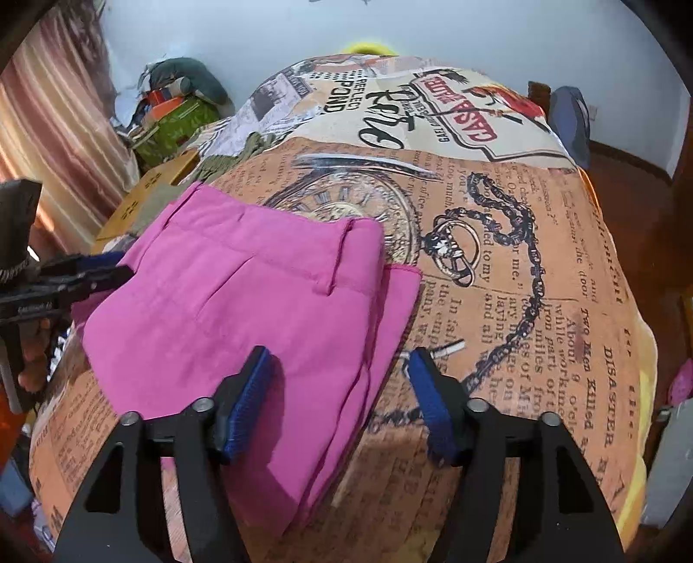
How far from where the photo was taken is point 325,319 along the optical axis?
0.421ft

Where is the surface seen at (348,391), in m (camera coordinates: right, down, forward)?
(0.004, 0.046, 0.113)

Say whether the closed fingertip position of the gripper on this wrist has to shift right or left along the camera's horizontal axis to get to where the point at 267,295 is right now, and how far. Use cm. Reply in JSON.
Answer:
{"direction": "left", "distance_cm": 3.9}

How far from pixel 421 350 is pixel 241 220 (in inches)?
5.86

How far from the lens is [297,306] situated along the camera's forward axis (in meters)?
0.134

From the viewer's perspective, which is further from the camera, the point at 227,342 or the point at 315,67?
the point at 315,67

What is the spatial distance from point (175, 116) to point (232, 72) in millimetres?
435

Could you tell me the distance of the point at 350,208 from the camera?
8.16 inches

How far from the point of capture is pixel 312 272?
0.143m

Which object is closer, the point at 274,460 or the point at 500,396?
the point at 274,460

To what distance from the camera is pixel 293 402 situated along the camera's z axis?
0.109m

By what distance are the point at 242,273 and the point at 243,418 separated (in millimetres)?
94

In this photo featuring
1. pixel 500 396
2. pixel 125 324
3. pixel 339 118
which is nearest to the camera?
pixel 500 396

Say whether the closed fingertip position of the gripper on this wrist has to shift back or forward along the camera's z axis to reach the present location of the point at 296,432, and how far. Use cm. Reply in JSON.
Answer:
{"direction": "back", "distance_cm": 2.8}

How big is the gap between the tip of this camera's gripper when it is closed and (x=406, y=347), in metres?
0.039

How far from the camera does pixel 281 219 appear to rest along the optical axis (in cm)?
17.8

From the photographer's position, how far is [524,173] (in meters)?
0.192

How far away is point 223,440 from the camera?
61 mm

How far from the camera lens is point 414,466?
0.102 metres

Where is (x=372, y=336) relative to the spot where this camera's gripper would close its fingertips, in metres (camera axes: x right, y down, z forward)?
(0.016, -0.012, 0.002)

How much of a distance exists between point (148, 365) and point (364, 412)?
0.394 ft

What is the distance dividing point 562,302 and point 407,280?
0.359 feet

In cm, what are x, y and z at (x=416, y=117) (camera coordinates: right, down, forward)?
(10.3, -22.5, 29.2)

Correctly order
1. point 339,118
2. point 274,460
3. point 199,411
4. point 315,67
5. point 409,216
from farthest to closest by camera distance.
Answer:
point 315,67 > point 339,118 > point 409,216 > point 274,460 > point 199,411

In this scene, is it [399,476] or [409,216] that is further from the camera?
[409,216]

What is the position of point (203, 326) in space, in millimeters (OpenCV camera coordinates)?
(-74, 21, 132)

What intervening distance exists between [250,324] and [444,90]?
449mm
